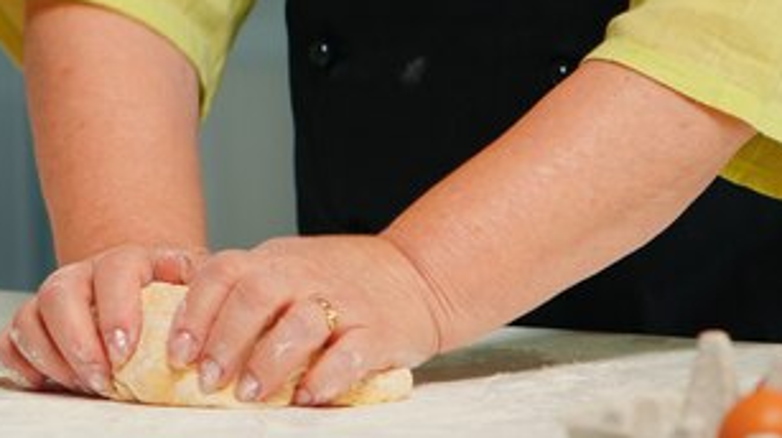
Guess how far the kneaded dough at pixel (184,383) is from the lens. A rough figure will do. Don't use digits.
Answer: One hundred seventy-nine centimetres.
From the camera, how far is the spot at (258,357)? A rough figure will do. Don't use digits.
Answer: One hundred seventy-nine centimetres.
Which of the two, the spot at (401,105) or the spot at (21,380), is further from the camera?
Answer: The spot at (401,105).
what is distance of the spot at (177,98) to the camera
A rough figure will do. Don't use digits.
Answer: Two hundred twelve centimetres.
